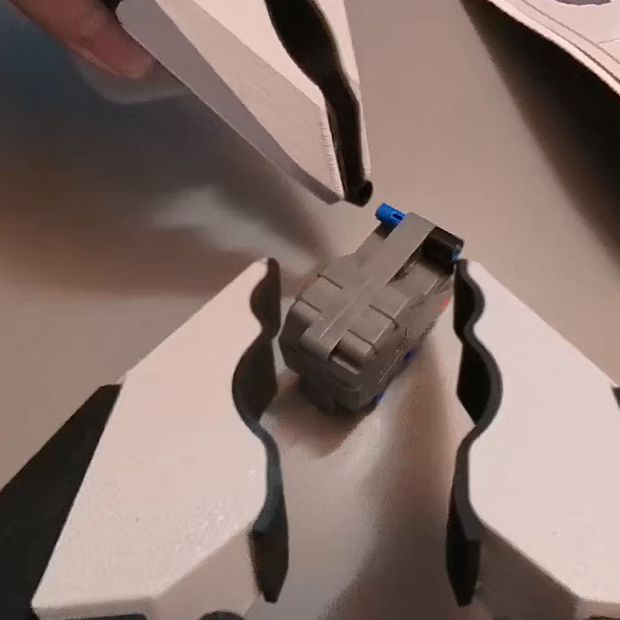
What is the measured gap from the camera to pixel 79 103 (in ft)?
0.672

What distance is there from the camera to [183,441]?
8.4 cm

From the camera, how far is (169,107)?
20.5cm

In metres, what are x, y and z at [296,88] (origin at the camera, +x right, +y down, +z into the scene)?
(-0.002, -0.049, 0.129)

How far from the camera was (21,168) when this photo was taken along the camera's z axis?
193 mm

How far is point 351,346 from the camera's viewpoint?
12.7cm

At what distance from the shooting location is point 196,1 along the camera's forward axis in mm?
113

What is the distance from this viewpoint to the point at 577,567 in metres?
0.062

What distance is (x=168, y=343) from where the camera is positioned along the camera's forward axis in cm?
10.4

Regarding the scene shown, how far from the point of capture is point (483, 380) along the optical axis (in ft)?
0.317

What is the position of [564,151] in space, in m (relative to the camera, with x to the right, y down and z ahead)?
(0.095, -0.059, 0.203)
